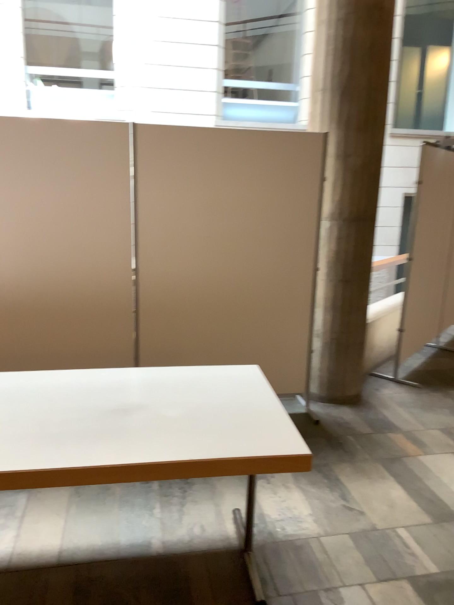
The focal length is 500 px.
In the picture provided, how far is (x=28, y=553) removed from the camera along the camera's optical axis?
7.12ft

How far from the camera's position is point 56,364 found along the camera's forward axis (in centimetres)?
327

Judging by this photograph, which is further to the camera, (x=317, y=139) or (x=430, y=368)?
(x=430, y=368)

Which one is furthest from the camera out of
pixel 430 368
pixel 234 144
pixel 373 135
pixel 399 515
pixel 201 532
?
pixel 430 368

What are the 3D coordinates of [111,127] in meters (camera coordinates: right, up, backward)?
(-0.68, 1.00, -2.99)

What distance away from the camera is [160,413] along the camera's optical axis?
1.90 m

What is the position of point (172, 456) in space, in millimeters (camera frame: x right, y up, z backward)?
(-170, -511, -1604)

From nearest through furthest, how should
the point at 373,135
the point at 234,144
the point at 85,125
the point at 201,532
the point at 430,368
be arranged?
the point at 201,532, the point at 85,125, the point at 234,144, the point at 373,135, the point at 430,368

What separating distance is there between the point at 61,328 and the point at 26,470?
1.78 m

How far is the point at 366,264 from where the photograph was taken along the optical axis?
3625mm

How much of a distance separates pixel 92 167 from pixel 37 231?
509 mm

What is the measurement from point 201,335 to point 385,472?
141cm

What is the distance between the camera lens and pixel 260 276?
3.39 metres

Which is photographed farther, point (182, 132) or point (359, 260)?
point (359, 260)

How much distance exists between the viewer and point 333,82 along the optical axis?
335 centimetres

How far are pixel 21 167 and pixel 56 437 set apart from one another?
1.87 m

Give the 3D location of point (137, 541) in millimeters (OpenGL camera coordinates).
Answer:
(-400, -1106, -2266)

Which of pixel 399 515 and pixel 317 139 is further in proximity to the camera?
pixel 317 139

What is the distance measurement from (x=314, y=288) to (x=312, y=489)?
1409 mm

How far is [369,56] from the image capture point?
10.8ft

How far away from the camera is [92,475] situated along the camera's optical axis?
1.55 meters

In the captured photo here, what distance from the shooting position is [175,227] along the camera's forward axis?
3.21m

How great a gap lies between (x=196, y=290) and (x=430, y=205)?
2484mm
